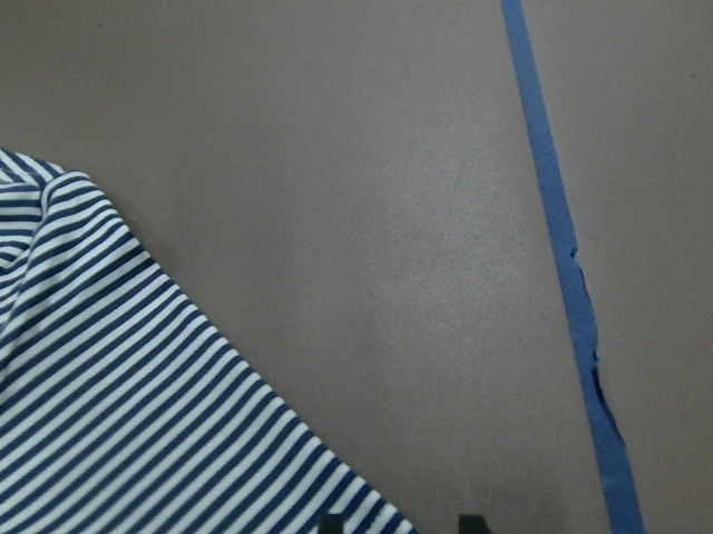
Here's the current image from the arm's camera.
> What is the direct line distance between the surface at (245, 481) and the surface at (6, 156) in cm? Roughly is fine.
18 cm
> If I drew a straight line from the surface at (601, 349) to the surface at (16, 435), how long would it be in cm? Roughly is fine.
20 cm
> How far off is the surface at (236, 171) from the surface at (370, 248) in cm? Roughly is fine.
7 cm
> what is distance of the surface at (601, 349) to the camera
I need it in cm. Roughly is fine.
18 cm
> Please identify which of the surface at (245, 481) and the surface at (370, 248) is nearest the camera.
the surface at (245, 481)
